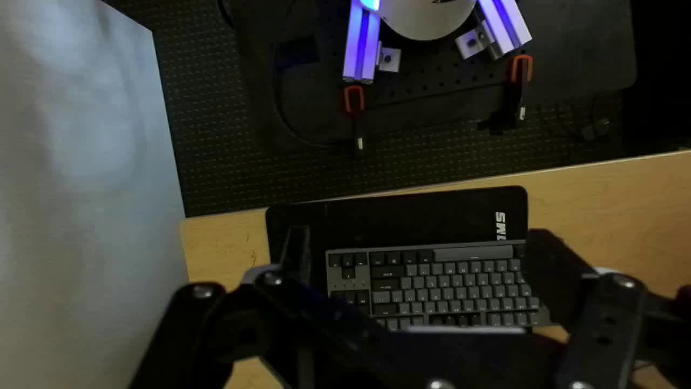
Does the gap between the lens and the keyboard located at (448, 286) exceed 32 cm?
Yes
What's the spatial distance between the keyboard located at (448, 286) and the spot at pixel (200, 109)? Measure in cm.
116.7 cm
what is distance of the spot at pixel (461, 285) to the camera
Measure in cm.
60.2 cm
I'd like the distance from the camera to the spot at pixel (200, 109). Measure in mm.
1435 mm
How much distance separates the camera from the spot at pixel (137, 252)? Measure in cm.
111.7 cm
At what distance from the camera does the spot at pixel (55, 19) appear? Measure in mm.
981 mm
